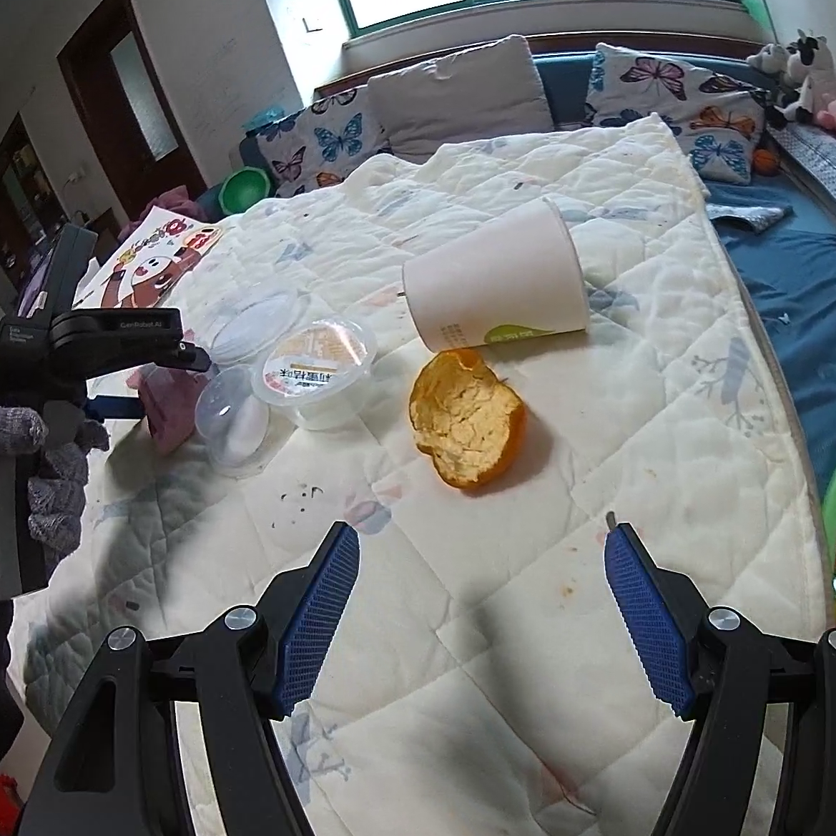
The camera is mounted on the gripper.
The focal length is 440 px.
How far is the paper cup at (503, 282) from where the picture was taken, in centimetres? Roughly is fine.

Close to 20 cm.

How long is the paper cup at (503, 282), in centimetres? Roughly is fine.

8 cm end to end.

